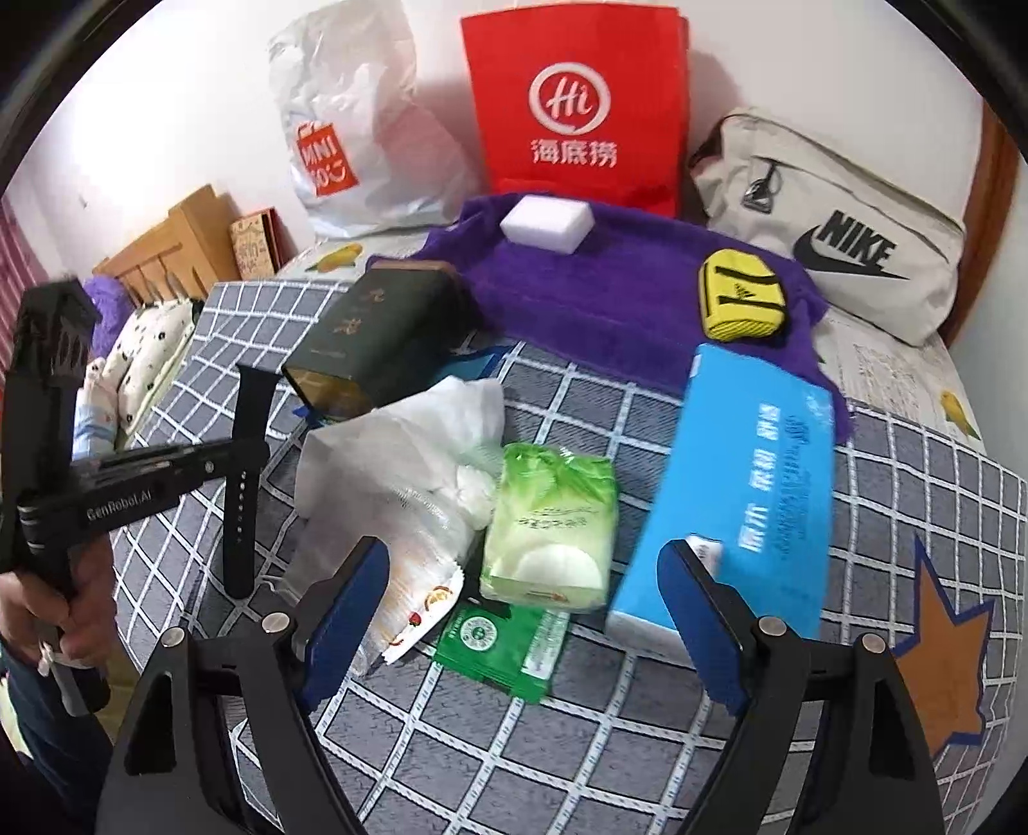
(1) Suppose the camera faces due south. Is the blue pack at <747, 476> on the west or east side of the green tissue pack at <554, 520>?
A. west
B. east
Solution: A.
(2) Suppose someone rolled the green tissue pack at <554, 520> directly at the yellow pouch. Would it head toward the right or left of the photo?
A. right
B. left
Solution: A.
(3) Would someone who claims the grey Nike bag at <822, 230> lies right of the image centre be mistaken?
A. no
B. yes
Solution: A.
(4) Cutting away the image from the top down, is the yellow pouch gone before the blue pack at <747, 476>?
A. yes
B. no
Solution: A.
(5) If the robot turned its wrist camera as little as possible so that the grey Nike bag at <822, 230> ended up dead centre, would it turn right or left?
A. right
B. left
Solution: A.
